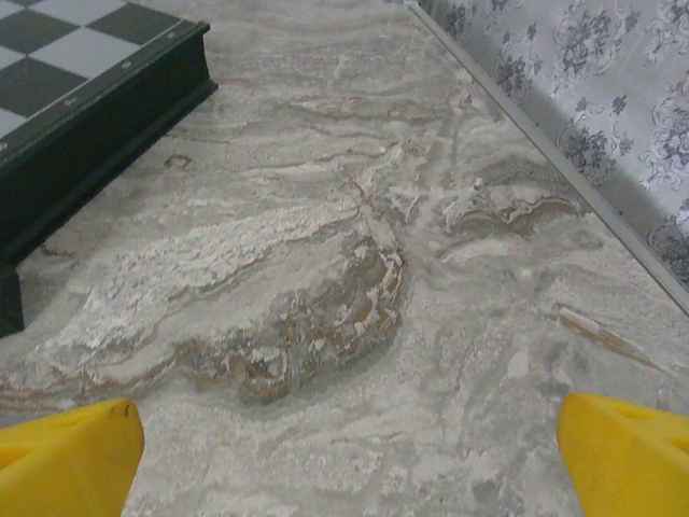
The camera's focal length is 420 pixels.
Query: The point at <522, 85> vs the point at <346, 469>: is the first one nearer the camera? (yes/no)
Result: no
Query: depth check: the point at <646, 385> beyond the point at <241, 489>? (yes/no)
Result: yes
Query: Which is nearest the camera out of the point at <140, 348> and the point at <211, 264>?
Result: the point at <140, 348>
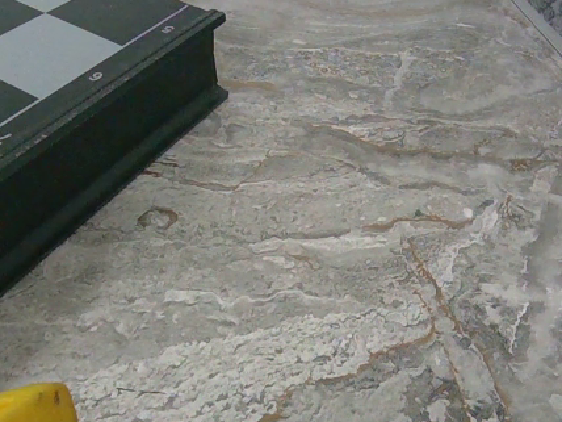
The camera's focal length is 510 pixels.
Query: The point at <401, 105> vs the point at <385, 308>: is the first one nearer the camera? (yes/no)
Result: no
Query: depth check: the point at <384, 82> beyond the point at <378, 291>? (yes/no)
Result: yes
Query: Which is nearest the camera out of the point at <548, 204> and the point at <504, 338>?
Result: the point at <504, 338>
